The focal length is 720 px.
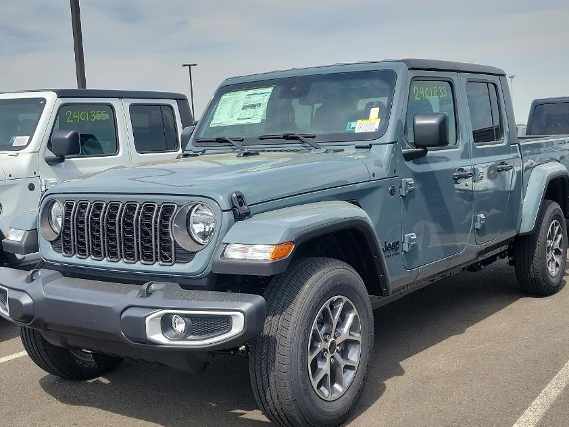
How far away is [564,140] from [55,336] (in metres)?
5.20

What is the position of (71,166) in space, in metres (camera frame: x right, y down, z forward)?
(-1.93, -0.43, 6.55)

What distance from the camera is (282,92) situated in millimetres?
4956

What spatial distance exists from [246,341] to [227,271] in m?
0.32

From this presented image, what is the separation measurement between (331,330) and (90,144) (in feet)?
13.2

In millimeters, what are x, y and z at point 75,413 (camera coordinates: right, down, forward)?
(-1205, 1154, 4139)

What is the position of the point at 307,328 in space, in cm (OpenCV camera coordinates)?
(11, 55, 346)

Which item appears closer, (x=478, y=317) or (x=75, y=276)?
(x=75, y=276)

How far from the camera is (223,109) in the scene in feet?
17.4

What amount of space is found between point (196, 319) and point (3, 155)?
3723 mm

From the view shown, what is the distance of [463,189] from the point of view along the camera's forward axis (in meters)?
5.08

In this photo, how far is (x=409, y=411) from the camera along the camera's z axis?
13.0 feet

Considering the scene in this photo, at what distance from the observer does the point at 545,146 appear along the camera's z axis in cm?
648

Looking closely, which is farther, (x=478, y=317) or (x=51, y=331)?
(x=478, y=317)

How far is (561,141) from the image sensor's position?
685cm

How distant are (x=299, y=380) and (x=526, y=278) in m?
3.53

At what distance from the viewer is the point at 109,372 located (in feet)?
15.9

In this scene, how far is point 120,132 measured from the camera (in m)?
7.18

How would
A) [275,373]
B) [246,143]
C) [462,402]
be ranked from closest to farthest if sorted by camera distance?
[275,373]
[462,402]
[246,143]

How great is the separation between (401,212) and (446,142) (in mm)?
525

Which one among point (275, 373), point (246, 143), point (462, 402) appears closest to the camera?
point (275, 373)

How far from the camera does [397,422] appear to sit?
12.5 feet

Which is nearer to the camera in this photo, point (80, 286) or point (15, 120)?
point (80, 286)
